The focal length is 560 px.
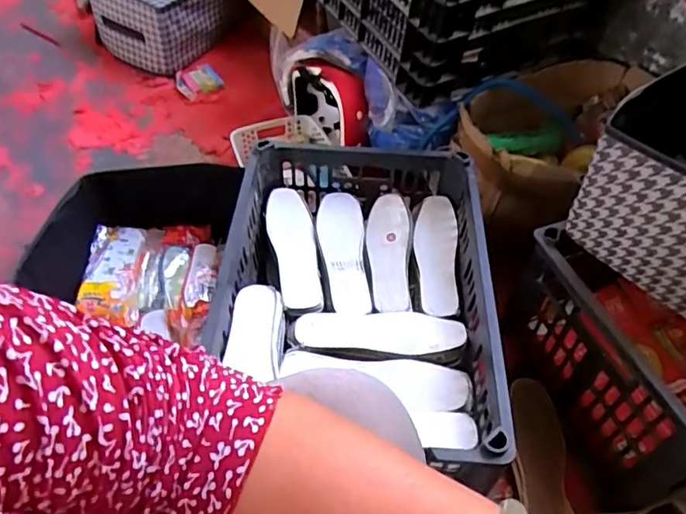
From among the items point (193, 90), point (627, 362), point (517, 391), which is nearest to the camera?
point (627, 362)

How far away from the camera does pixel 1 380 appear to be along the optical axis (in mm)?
210

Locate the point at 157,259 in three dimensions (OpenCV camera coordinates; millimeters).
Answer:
(-339, 5, 1013)

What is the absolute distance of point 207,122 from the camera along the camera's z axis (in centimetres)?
143.0

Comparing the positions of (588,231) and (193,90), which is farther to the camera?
(193,90)

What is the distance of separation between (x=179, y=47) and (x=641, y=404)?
4.692 feet

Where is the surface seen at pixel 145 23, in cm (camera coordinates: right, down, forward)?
(-53.7, -63.6, 151.3)

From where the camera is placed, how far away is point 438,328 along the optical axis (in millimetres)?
750

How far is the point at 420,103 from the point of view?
3.082 ft

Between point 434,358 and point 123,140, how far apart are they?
3.211 feet

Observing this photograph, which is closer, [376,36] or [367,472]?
[367,472]

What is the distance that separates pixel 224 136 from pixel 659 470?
1089 millimetres

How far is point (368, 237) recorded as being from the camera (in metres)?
0.87

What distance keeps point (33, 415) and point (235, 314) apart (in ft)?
1.66

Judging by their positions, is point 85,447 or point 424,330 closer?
point 85,447

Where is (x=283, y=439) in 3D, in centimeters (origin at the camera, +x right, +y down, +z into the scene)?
(-3.2, 9.8, 29.7)

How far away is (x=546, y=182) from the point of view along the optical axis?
877mm

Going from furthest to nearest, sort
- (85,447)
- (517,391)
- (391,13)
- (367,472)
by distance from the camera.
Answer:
(391,13), (517,391), (367,472), (85,447)

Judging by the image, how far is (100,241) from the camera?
103.7 cm

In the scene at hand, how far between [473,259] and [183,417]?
56.0 centimetres

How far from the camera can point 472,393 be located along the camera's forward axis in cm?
68.8

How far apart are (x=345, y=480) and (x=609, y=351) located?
536mm

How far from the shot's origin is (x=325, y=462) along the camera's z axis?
0.954ft
